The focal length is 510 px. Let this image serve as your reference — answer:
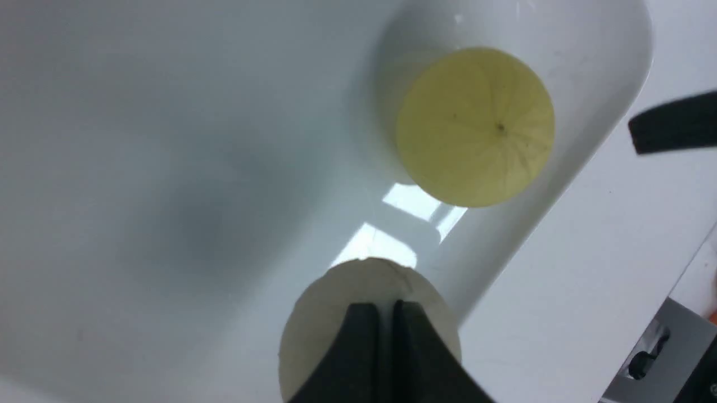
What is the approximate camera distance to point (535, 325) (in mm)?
242

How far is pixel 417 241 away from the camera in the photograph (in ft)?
0.670

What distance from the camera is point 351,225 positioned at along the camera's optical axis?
190 mm

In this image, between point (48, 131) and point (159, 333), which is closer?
point (48, 131)

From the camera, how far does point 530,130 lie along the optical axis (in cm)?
16.3

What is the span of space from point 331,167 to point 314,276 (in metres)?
0.041

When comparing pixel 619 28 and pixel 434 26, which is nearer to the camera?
pixel 434 26

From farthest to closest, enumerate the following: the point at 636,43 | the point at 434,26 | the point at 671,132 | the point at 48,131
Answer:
the point at 636,43 > the point at 434,26 > the point at 48,131 > the point at 671,132

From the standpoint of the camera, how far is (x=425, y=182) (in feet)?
0.536

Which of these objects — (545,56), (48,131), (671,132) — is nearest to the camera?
(671,132)

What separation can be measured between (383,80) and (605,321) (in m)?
0.178

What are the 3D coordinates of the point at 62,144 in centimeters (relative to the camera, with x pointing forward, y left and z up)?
(14.7, 8.4, 1.6)

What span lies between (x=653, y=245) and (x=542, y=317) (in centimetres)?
7.7

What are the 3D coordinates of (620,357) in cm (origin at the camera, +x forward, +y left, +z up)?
(27.6, -14.3, -8.5)

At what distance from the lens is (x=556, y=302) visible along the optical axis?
24.5 centimetres

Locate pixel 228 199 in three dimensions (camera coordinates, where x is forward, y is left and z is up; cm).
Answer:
(17.0, 4.3, 0.1)

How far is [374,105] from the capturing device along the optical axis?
18.4 cm

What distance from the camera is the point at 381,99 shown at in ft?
0.606

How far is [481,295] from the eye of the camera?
0.736 ft

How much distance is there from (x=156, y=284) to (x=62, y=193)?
3.9 centimetres

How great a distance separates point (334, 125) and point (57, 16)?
8.7 centimetres

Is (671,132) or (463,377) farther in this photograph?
(671,132)

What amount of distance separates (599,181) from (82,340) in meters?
0.222
